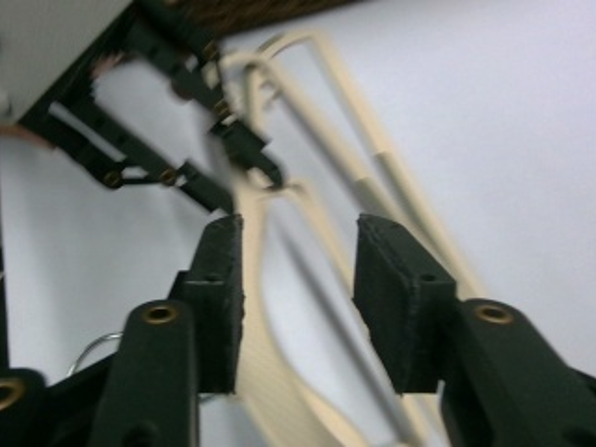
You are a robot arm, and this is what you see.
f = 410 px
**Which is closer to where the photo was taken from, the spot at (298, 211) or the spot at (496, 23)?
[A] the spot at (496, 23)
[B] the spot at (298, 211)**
[B]

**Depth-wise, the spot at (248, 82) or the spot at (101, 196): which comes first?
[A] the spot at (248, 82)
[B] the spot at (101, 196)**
[B]

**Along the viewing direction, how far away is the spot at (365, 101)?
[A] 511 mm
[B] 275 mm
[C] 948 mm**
[B]

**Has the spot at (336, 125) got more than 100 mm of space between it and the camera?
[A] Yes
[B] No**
[A]

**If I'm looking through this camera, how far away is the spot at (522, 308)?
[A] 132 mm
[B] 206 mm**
[B]

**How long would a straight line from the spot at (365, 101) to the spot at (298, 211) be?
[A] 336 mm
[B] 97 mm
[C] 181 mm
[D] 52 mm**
[B]

